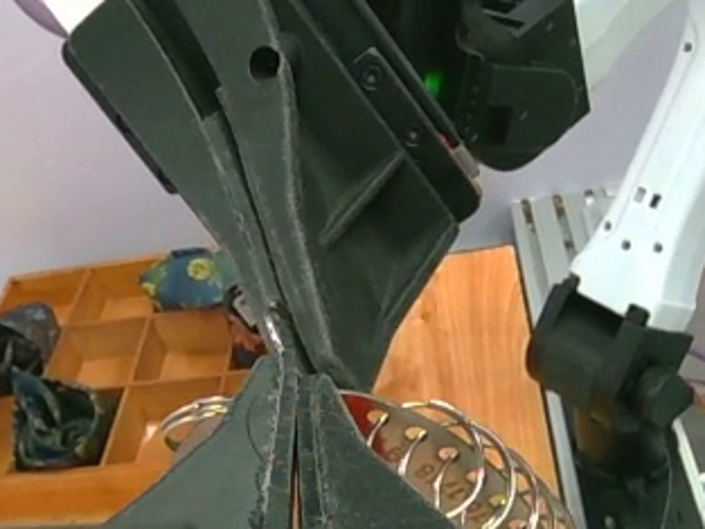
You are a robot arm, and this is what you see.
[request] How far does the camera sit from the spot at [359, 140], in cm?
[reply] 22.4 cm
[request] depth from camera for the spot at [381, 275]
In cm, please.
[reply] 20.5 cm
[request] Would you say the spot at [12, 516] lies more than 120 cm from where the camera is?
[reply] no
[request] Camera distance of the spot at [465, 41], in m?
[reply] 0.324 m
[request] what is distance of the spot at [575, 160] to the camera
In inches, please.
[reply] 33.3 in
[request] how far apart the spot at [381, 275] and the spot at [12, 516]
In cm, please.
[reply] 58.6 cm
